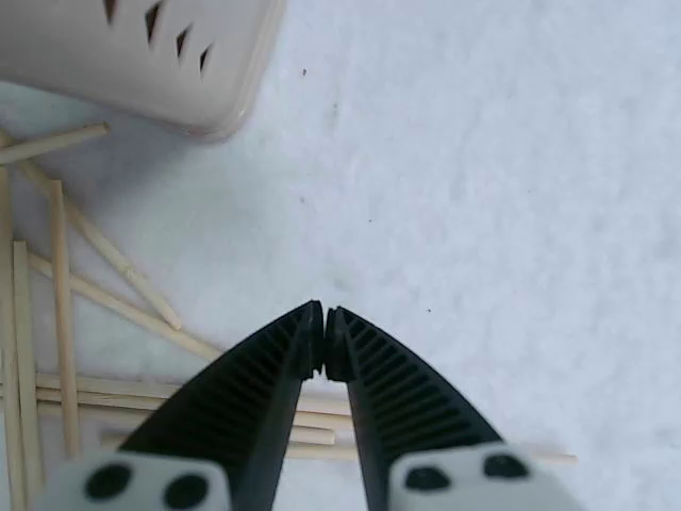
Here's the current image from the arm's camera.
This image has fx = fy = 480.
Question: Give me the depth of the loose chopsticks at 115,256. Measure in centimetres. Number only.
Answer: 19.0

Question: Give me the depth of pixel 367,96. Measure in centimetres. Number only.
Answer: 17.4

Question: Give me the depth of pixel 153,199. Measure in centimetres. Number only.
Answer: 18.6

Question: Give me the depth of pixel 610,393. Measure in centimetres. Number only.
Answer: 18.6

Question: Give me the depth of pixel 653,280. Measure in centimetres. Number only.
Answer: 17.8

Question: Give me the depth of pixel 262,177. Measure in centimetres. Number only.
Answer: 18.2

